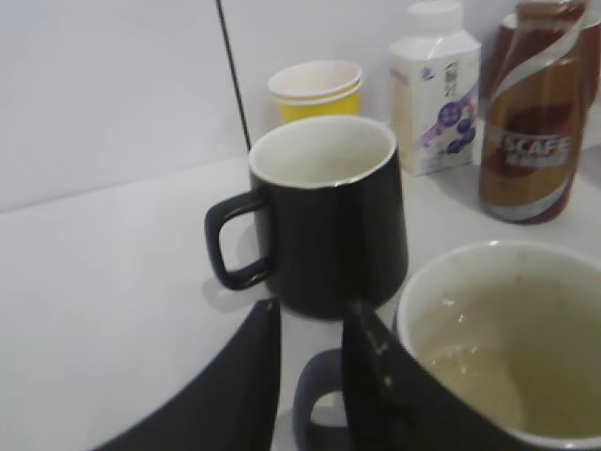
Before the grasp: does the cup at (324, 197) fit within a 40 millimetres grip aperture? Write 1 for yes and 0 for no.
=> 0
Please estimate how far the handle at (251, 201) lies from the bottle at (437, 58). Give it in millimetres.
=> 188
Say the depth of the cup at (324, 197). Give it in millimetres.
=> 218
